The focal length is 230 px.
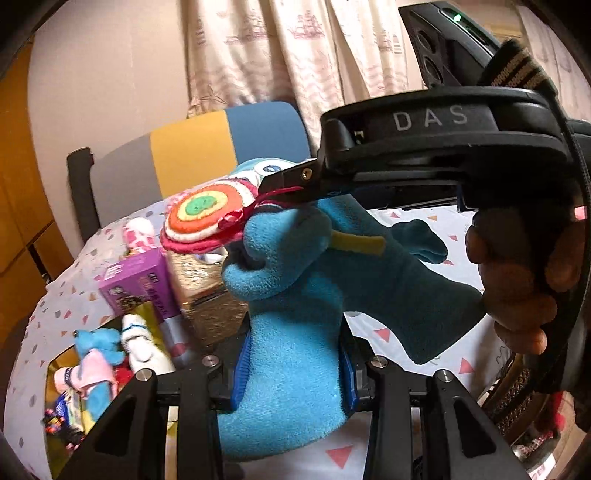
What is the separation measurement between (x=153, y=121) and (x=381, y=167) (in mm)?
1388

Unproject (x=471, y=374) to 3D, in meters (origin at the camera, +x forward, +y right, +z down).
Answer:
(0.192, 0.228, 0.149)

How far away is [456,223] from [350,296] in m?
0.567

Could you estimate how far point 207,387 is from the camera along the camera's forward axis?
2.45 inches

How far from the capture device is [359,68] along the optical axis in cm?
90.1

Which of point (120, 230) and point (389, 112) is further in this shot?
point (120, 230)

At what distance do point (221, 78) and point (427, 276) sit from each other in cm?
131.5

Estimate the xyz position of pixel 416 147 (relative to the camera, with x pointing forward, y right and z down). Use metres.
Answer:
(0.057, 0.038, -0.034)

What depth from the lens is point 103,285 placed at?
0.851ft

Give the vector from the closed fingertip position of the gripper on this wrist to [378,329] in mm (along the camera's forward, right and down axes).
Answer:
(152, 116, 63)

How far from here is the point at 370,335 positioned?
0.277 metres

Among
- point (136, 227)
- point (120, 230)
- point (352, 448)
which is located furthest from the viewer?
point (120, 230)

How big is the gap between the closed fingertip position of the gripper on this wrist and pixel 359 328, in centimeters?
19.2

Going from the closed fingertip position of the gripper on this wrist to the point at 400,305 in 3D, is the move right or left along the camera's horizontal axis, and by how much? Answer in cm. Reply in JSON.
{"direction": "right", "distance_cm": 5.4}

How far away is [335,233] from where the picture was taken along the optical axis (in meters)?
0.097

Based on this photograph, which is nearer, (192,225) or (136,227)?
(192,225)

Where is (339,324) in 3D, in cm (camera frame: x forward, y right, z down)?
(9.8, 2.1, 3.0)

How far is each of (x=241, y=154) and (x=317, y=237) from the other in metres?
1.043

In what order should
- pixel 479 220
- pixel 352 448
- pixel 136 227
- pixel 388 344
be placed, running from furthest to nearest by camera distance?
pixel 136 227 > pixel 388 344 > pixel 352 448 > pixel 479 220

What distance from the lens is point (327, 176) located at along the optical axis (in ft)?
0.260

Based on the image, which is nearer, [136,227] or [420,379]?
[420,379]

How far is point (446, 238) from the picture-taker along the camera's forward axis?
43.7cm

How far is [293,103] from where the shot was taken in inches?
39.76

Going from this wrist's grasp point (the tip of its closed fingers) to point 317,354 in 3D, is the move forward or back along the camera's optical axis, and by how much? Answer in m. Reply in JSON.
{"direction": "back", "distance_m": 0.045}

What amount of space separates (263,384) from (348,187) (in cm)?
8.0

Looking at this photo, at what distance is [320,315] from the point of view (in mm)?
95

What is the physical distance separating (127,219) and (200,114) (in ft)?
2.301
